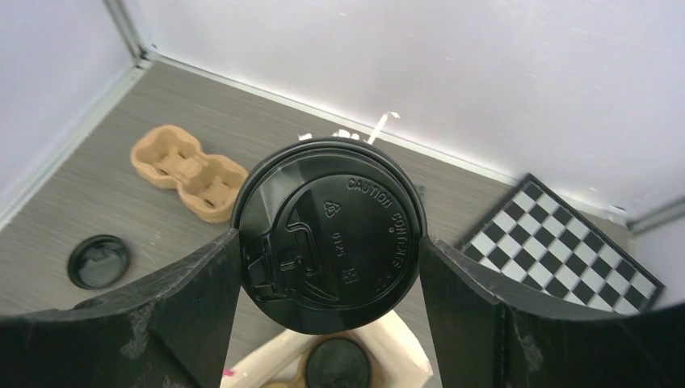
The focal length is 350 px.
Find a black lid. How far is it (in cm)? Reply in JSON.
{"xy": [329, 218], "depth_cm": 14.5}
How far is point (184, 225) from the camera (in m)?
0.631
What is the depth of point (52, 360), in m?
0.052
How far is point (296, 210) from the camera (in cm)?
14.4
